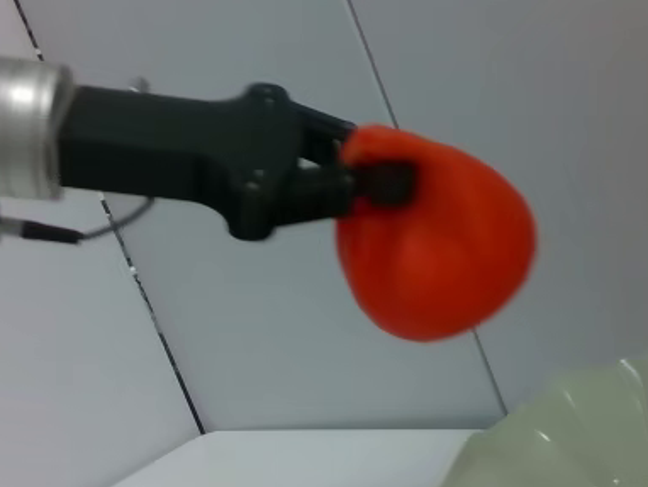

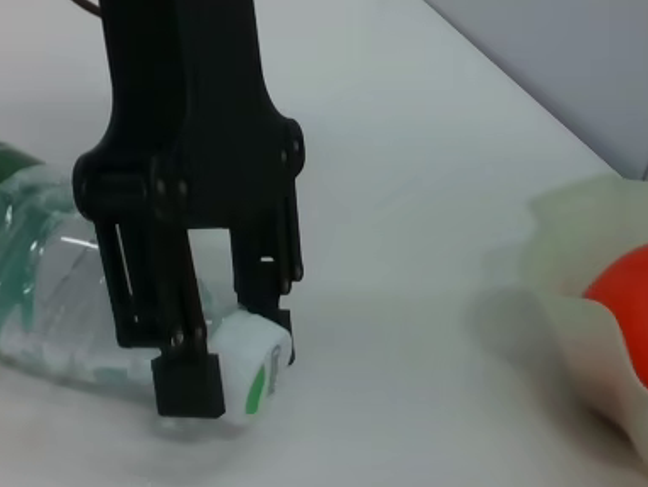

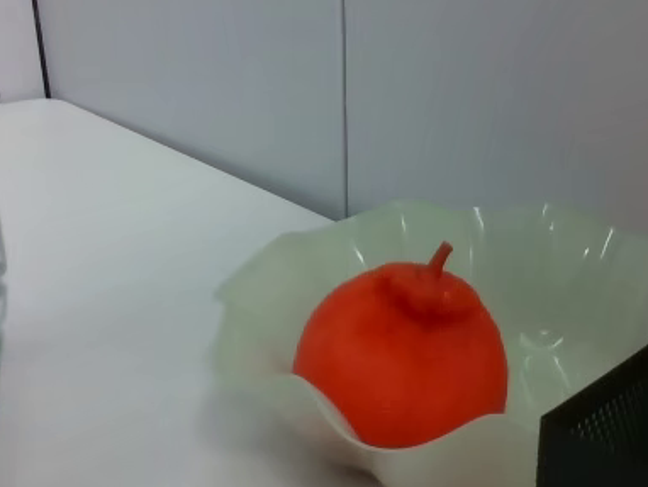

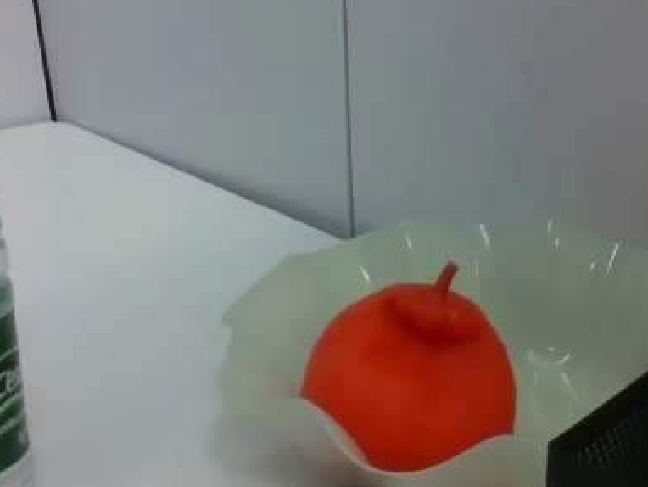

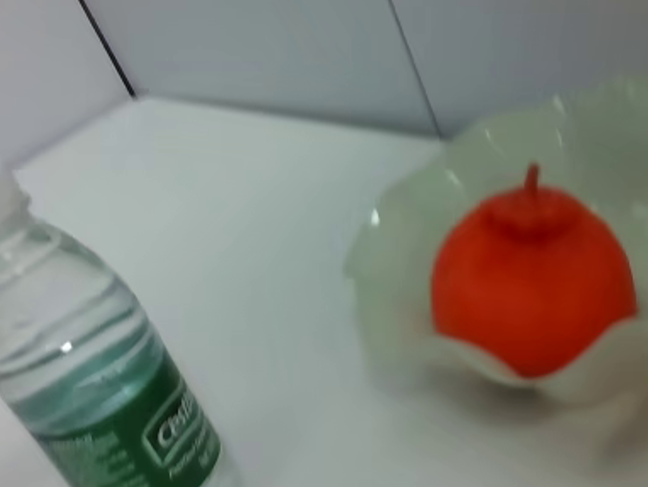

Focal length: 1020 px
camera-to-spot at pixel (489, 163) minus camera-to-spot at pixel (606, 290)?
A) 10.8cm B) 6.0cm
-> A) 10.8cm
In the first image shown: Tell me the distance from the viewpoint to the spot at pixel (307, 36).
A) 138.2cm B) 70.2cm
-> B) 70.2cm
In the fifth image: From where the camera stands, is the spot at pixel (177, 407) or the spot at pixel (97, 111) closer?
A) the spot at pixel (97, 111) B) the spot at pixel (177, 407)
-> B) the spot at pixel (177, 407)
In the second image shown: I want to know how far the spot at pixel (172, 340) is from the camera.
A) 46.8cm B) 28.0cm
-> B) 28.0cm
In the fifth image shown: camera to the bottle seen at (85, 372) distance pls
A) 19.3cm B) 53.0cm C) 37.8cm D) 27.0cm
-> C) 37.8cm
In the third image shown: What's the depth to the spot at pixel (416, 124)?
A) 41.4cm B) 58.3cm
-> B) 58.3cm
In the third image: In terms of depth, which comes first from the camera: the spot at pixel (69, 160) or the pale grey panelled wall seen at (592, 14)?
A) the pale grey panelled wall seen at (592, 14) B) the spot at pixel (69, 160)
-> A) the pale grey panelled wall seen at (592, 14)
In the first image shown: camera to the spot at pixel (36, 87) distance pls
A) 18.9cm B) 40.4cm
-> B) 40.4cm
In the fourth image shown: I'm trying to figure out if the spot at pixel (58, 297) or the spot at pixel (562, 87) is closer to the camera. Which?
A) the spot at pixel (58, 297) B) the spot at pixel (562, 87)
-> B) the spot at pixel (562, 87)
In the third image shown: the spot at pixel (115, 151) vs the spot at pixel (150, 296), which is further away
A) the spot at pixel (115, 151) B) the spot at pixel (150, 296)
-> A) the spot at pixel (115, 151)
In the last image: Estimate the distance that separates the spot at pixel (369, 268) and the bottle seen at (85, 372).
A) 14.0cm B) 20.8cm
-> A) 14.0cm
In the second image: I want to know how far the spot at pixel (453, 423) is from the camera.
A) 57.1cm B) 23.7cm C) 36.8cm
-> C) 36.8cm
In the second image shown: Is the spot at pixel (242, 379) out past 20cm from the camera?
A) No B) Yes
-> B) Yes
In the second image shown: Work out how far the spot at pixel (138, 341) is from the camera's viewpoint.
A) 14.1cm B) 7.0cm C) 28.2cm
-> C) 28.2cm
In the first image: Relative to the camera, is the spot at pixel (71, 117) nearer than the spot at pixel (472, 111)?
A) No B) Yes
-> B) Yes
